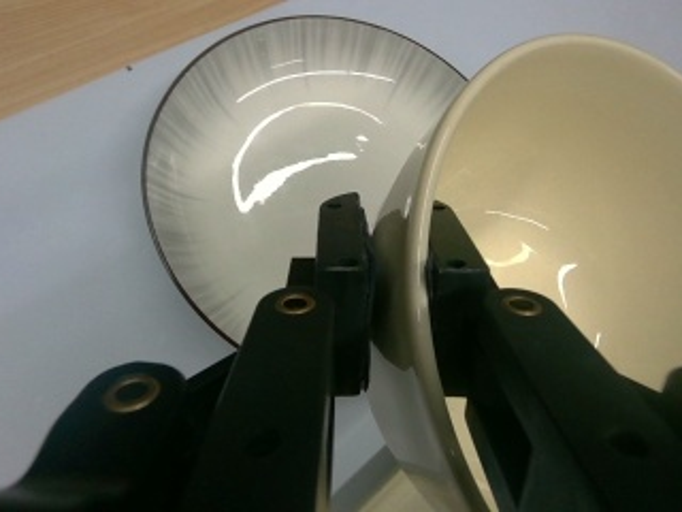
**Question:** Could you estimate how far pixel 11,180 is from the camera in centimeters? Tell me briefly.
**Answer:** Roughly 20.2 cm from the viewpoint.

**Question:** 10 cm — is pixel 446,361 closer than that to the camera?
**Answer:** Yes.

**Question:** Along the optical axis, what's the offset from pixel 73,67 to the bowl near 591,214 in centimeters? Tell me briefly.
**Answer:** Roughly -9.6 cm.

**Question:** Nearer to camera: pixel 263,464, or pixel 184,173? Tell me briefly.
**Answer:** It looks like pixel 263,464 is nearer.

